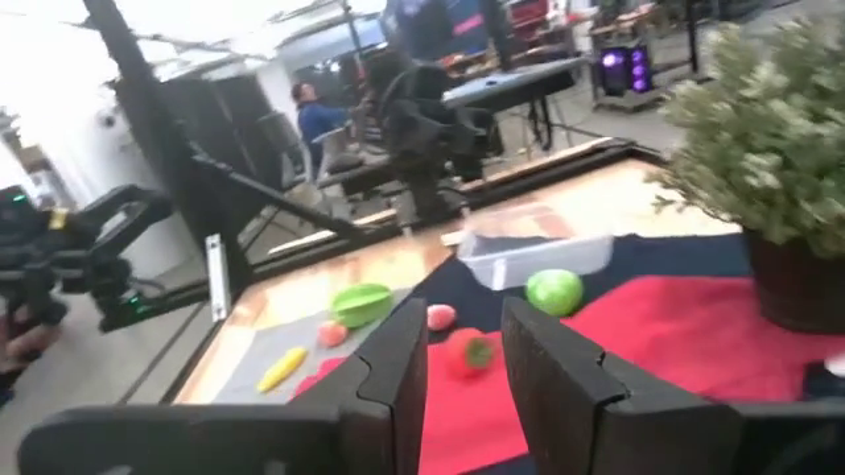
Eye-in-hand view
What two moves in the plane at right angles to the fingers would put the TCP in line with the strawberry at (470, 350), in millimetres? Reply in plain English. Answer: Aiming the tool tip at the strawberry at (470, 350) without moving forward requires 27 millimeters right and 155 millimeters down.
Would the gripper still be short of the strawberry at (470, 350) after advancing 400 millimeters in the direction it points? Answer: Nope.
